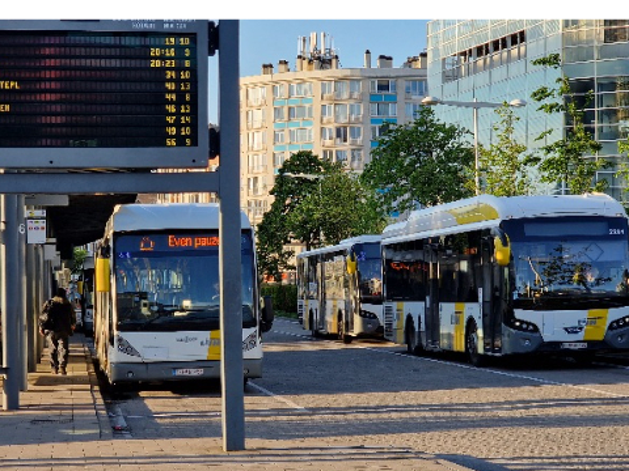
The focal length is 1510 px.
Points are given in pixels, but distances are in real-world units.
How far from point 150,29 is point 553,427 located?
22.4 feet

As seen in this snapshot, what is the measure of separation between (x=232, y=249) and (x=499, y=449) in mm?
3418

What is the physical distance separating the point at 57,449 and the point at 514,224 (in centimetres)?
1555

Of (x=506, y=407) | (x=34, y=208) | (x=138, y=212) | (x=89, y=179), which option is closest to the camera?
(x=89, y=179)

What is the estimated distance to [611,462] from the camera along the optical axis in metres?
13.5

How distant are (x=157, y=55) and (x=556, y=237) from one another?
15.5 meters

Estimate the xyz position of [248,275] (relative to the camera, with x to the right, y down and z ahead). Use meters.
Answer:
(-1.10, 0.67, 25.22)

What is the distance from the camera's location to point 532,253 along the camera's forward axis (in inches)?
1114

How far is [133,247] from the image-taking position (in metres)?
25.2

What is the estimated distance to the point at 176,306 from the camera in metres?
24.7

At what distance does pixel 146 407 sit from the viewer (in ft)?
72.4

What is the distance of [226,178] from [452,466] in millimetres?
3580

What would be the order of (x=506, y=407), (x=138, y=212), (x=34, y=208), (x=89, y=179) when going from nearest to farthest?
(x=89, y=179), (x=506, y=407), (x=138, y=212), (x=34, y=208)

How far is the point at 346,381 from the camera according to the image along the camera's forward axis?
27655 millimetres

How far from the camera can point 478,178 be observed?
4836cm

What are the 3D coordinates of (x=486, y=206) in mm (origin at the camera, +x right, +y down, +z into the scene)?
(3407, -583, 29930)

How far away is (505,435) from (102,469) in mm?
5651

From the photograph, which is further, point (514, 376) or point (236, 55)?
point (514, 376)

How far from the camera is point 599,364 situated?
3150 centimetres

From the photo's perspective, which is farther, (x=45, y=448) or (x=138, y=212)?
(x=138, y=212)

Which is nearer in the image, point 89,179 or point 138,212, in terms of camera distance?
point 89,179

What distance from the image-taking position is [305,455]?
13.7 m

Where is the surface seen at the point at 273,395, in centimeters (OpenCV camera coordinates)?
(-66, 256, 2409)
